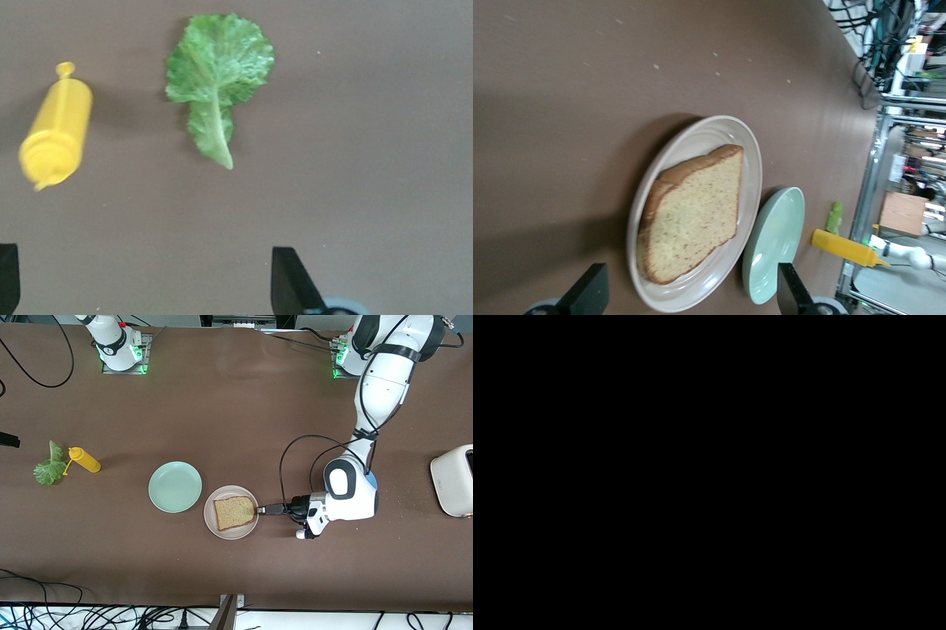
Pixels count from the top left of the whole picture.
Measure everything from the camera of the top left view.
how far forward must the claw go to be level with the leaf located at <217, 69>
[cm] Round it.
Looks like 31 centimeters.
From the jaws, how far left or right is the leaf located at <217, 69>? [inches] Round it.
2 inches right to line up with the leaf located at <217, 69>.
